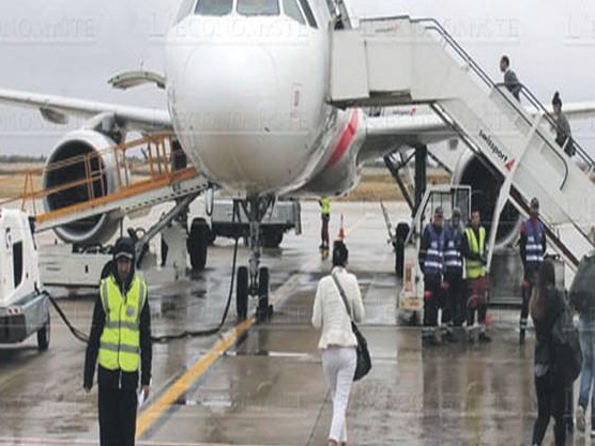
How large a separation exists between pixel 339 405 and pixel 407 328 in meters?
6.56

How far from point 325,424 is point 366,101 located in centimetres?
585

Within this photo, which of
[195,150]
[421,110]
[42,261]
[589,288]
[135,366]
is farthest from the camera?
[421,110]

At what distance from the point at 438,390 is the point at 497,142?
4.52 meters

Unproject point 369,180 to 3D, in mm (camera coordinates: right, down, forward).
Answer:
(5345, -3168, 78756)

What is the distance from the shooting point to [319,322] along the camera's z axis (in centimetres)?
766

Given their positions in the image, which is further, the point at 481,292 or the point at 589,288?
the point at 481,292

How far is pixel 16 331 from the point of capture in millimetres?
11355

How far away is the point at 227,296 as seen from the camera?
57.3 ft

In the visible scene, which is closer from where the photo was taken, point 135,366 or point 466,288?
point 135,366

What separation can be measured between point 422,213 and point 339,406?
7.49 meters

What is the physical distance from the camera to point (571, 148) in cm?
1445

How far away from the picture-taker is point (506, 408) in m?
9.26

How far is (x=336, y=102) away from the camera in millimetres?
13337

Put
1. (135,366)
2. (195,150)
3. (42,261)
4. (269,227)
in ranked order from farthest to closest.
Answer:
(269,227) → (42,261) → (195,150) → (135,366)

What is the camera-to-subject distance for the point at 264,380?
10.4m

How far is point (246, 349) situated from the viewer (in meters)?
12.2

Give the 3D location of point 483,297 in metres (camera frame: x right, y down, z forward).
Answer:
(2.30, 0.93, 13.16)

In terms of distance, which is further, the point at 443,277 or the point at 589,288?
the point at 443,277

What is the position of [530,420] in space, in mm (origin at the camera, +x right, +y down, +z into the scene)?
(1920, 1633, 8777)

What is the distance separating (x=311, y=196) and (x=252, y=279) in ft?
23.7

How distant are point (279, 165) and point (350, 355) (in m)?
5.03

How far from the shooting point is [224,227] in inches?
1064
